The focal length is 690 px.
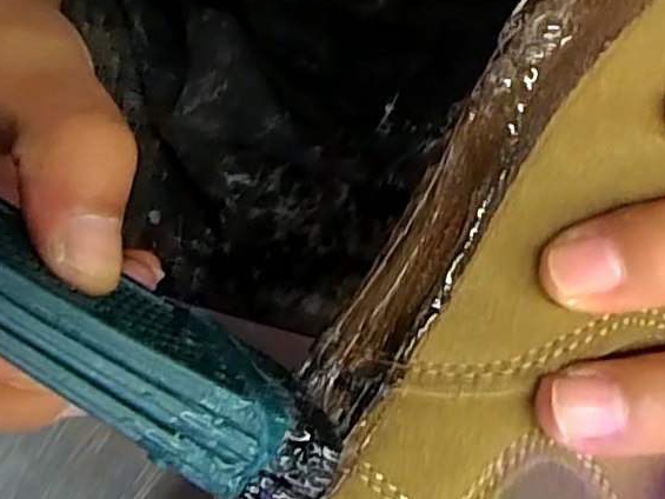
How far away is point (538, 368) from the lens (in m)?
0.148

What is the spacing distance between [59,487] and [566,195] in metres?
0.186

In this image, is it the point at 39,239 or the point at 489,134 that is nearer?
the point at 39,239

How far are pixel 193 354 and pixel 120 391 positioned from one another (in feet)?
0.066

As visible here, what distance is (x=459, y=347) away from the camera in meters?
0.151

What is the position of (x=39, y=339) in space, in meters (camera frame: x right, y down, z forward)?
(-0.053, 0.016, 0.124)

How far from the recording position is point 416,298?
157 mm

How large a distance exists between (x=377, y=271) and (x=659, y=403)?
0.065m

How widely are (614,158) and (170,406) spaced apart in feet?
0.345

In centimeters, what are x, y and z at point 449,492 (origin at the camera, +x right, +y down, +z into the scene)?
(2.3, 4.9, 14.7)

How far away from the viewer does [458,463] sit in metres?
0.147

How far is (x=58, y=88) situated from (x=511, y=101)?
0.098m

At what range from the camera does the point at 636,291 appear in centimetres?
13.7

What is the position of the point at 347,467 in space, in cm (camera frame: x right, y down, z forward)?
(0.3, 4.6, 15.0)

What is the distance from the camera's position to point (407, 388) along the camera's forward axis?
151 millimetres

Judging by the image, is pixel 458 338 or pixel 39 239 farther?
pixel 458 338

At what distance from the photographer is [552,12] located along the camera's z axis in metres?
0.152

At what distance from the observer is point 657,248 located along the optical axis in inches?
5.34

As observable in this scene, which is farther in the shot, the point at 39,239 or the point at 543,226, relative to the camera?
the point at 543,226

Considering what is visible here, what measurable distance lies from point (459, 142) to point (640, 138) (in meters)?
0.038

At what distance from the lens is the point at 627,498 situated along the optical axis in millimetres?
150
